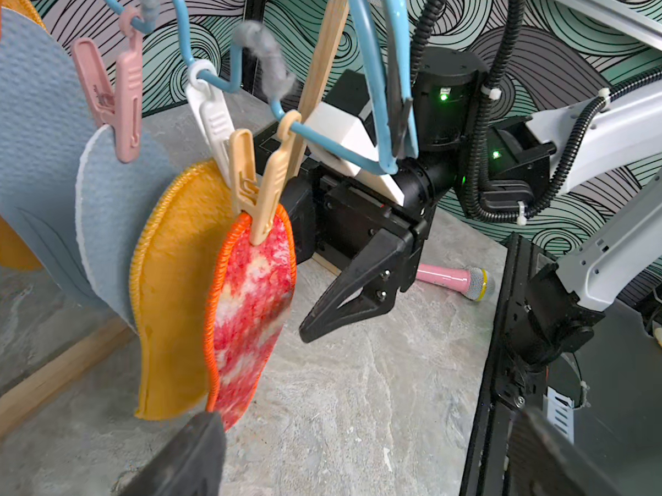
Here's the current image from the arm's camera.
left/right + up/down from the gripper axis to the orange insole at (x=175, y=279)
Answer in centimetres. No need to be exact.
Move the gripper 12 centimetres to the left and 5 centimetres down.
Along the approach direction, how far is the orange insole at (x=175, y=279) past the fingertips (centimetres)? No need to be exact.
Looks like 12 centimetres.
